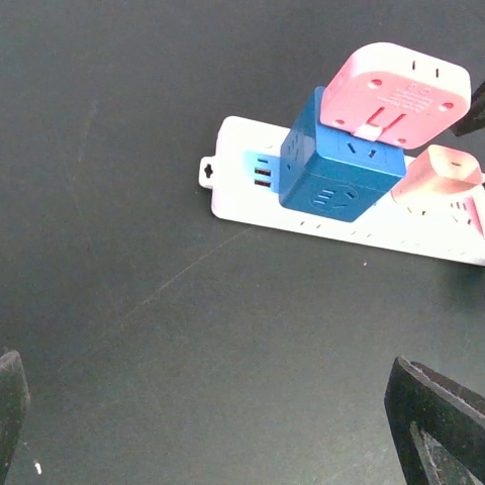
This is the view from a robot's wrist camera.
Input: To spot the plug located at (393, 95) near the beginning of an edge-to-edge sweep of the photo, should the sweep begin at the left or right edge?
Output: right
Input: Picture a shutter sliding up over the image from the bottom. Which gets covered first: the plug or the blue outlet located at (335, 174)?
Output: the blue outlet
